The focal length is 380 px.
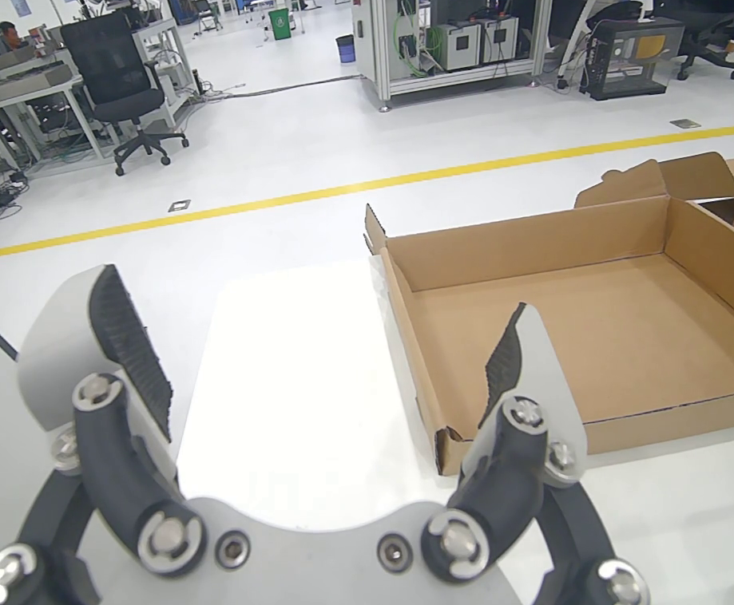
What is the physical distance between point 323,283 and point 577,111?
2.858 meters

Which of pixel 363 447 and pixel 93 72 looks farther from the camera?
pixel 93 72

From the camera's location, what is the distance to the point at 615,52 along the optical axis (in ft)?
8.461

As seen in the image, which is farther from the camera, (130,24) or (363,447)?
(130,24)

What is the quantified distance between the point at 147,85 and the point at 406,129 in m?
2.000

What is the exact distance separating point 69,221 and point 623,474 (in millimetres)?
2906

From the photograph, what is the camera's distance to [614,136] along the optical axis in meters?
2.323

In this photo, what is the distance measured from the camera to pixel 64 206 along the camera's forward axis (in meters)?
2.369

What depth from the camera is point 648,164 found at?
46.6cm

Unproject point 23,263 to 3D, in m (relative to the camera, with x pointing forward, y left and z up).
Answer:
(1.868, 1.943, 0.213)

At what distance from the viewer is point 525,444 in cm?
8.0

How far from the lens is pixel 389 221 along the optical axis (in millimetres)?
1875

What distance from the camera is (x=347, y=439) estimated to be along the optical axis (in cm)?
32.4

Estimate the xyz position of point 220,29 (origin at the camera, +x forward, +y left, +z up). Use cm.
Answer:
(577.5, 239.5, 456.6)

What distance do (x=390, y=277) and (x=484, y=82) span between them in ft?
11.266

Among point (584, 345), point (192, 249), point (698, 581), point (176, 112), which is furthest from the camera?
point (176, 112)

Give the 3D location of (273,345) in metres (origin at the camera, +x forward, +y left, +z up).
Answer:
(0.402, 0.099, -0.047)

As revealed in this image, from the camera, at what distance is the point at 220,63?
15.335ft

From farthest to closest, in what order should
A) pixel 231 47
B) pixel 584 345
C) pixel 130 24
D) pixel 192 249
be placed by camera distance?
pixel 231 47, pixel 130 24, pixel 192 249, pixel 584 345

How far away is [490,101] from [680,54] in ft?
5.395

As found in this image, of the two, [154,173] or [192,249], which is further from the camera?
[154,173]

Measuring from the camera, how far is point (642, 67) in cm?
269.0

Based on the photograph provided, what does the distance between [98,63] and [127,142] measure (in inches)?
24.09
